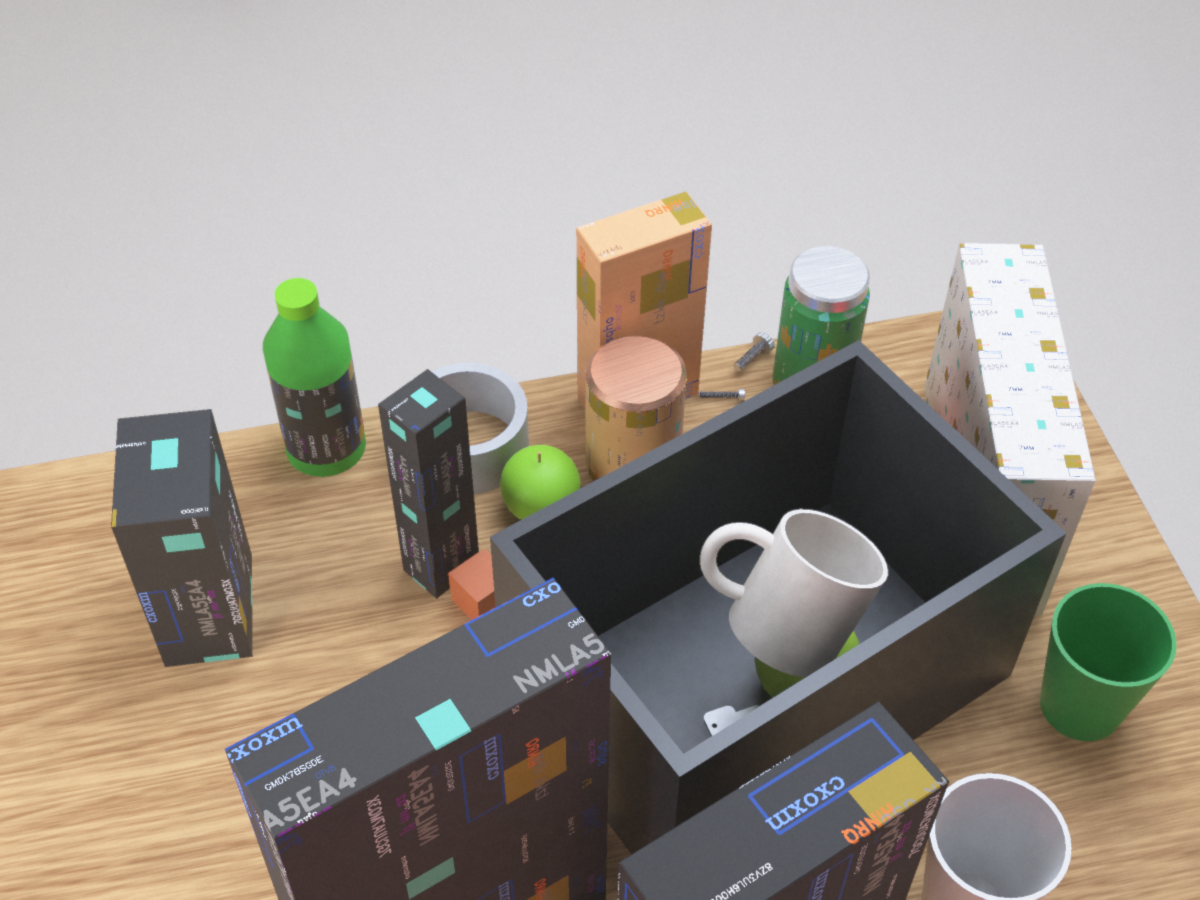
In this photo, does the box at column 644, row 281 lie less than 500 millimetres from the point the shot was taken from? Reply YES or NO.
NO
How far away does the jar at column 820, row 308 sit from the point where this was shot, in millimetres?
1199 millimetres
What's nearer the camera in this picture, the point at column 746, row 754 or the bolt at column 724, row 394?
the point at column 746, row 754
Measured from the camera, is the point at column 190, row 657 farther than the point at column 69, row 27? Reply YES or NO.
NO
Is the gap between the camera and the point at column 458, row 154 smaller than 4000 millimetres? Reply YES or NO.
YES
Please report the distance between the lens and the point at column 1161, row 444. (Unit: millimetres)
2136 millimetres
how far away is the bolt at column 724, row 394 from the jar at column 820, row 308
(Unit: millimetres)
129 millimetres
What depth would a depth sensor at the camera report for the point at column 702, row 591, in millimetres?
1174 millimetres
